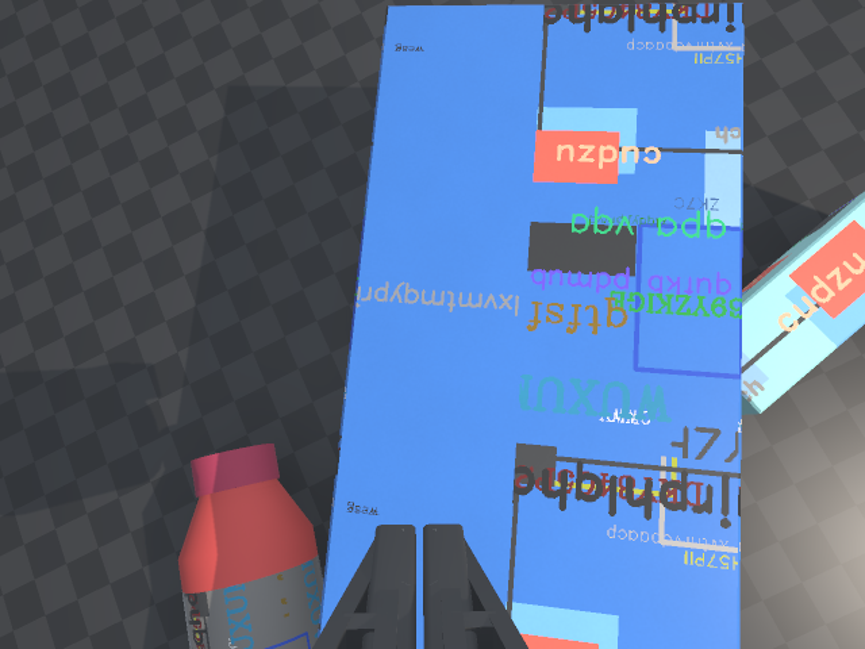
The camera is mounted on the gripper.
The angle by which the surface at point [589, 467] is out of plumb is 90 degrees.
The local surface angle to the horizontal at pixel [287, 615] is 46 degrees.
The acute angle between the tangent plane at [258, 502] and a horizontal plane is 51 degrees.
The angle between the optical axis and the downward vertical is 12 degrees.
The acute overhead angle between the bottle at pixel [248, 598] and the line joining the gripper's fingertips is 77 degrees.
